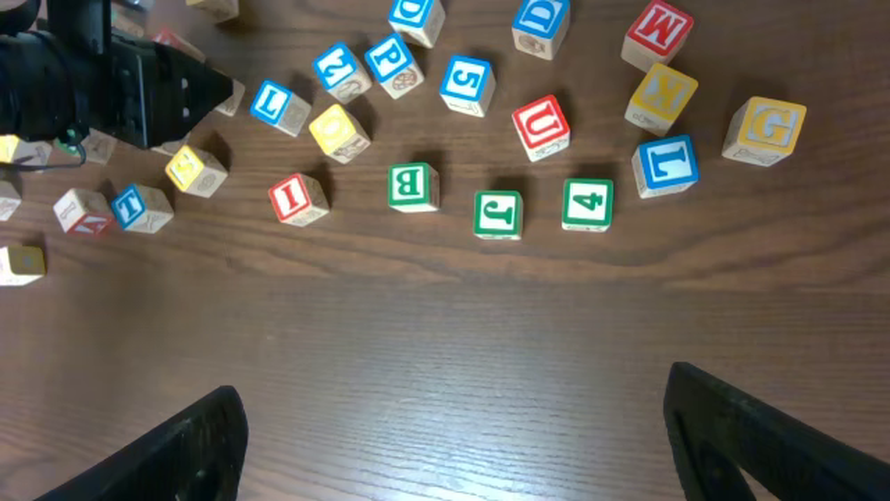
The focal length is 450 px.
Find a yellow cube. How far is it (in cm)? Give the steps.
Pixel: (768, 120)
Edge pixels: (757, 165), (771, 99)
Size in pixels = √((771 − 757)² + (165 − 99)²) = 67 px
Actual size ≈ 4.0 cm
Depth = focal length × actual size ÷ size in pixels = 450 × 4.0 ÷ 67 = 26.9 cm
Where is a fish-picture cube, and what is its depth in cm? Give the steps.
Pixel: (467, 84)
Edge pixels: (462, 112), (475, 58)
Size in pixels = √((475 − 462)² + (112 − 58)²) = 56 px
Actual size ≈ 3.8 cm
Depth = focal length × actual size ÷ size in pixels = 450 × 3.8 ÷ 56 = 30.5 cm
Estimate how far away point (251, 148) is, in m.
0.395
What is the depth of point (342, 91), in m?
0.354
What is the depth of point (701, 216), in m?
0.298
